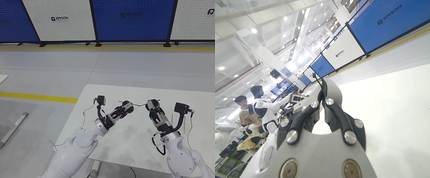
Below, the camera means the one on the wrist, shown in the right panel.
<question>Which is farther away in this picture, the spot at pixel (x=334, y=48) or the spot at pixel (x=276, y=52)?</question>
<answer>the spot at pixel (x=276, y=52)</answer>
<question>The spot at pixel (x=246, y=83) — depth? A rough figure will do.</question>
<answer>about 21 feet</answer>
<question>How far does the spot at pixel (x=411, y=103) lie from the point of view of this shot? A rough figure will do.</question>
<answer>about 1 foot</answer>
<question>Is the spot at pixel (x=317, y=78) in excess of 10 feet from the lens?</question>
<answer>yep</answer>
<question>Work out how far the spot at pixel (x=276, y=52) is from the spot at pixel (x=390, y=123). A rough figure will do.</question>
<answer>about 28 feet</answer>
